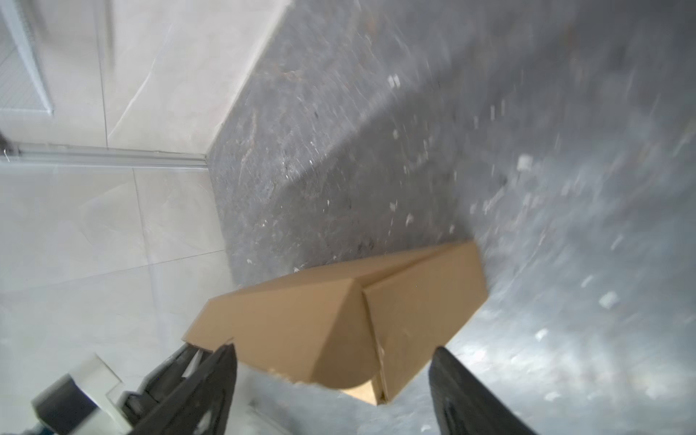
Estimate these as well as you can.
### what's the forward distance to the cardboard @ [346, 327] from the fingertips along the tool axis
about 2.1 cm

